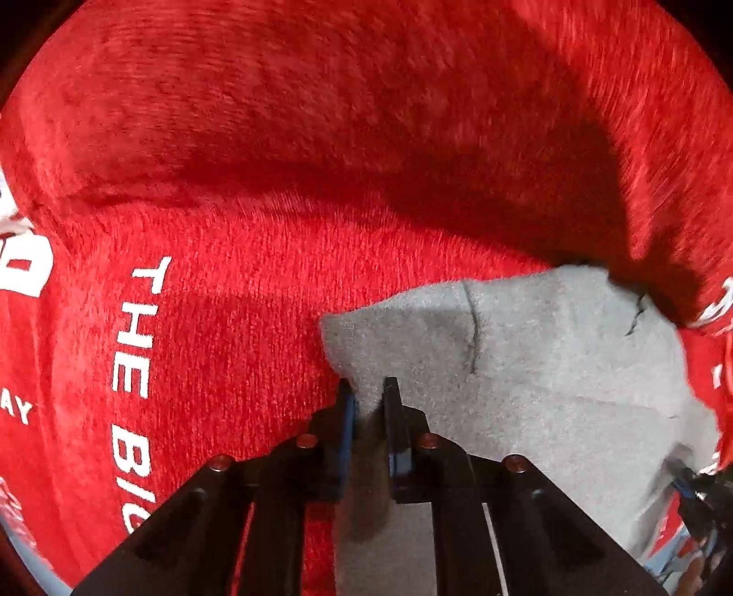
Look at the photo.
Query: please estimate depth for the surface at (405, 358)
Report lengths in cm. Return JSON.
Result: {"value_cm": 13.0}
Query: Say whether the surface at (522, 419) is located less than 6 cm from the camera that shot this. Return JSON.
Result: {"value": false}
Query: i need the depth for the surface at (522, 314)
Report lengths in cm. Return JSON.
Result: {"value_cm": 14.4}
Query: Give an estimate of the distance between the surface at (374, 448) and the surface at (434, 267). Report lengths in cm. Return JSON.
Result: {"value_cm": 10.2}
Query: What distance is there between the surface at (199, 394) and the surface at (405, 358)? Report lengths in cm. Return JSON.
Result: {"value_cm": 11.0}
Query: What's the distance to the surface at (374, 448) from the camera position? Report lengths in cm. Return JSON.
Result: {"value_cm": 10.7}
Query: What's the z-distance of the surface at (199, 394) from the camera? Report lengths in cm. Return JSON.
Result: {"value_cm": 12.7}
